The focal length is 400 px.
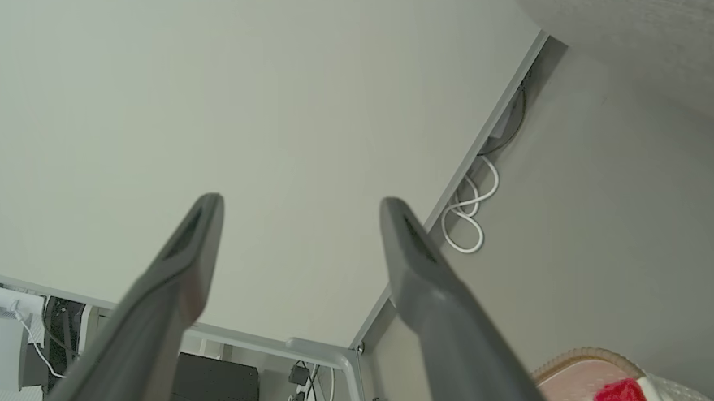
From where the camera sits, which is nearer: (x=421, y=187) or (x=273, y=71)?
(x=273, y=71)

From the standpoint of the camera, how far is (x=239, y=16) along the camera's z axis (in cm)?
63.0

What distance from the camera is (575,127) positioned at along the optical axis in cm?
72.3

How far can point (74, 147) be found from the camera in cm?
69.1

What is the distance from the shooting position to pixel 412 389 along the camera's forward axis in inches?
36.82

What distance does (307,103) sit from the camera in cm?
73.0

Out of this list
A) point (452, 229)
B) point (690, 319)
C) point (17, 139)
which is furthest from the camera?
point (452, 229)

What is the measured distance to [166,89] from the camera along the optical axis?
669 millimetres

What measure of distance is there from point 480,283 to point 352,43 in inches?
20.62

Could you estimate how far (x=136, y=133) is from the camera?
700mm

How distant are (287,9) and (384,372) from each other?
2.945 feet

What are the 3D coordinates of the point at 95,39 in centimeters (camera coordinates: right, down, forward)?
(-43.7, -27.1, 60.4)

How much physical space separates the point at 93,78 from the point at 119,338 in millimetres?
750

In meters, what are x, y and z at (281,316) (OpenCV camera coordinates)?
(-0.195, 0.298, 1.012)

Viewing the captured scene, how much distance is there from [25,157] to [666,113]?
1.065m

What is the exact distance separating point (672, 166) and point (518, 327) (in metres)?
0.334

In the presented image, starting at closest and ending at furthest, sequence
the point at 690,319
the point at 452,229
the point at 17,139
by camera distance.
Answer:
the point at 690,319, the point at 17,139, the point at 452,229

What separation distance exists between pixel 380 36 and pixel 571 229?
444 mm

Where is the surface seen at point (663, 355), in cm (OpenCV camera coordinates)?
(35.8, 18.2, 50.5)

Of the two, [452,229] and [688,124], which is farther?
[452,229]

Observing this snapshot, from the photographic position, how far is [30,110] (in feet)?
2.104

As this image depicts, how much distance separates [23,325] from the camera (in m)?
0.988

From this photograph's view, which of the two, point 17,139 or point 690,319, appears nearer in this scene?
point 690,319
